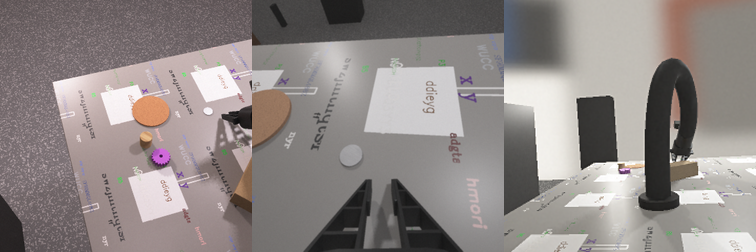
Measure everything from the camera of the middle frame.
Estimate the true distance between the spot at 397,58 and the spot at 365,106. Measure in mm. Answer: The distance is about 99 mm.
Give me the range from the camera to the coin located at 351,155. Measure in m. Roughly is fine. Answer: Around 0.17 m.
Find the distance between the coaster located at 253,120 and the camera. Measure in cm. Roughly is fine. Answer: I'd estimate 21 cm.
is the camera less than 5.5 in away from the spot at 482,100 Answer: no
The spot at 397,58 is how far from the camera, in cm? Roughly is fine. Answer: About 25 cm.
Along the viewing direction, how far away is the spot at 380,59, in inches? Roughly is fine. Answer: I'd say 10 in.
